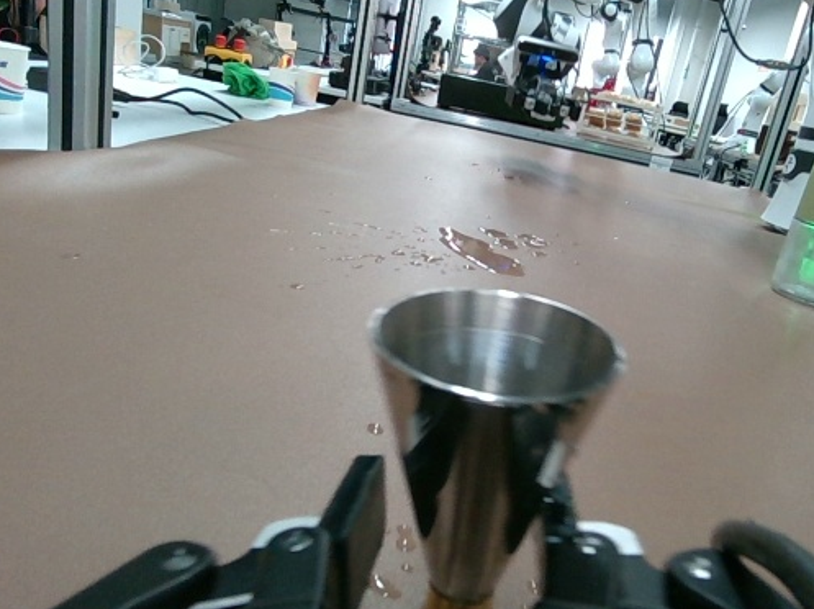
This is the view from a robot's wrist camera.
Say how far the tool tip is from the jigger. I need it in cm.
The gap is 4.6 cm.
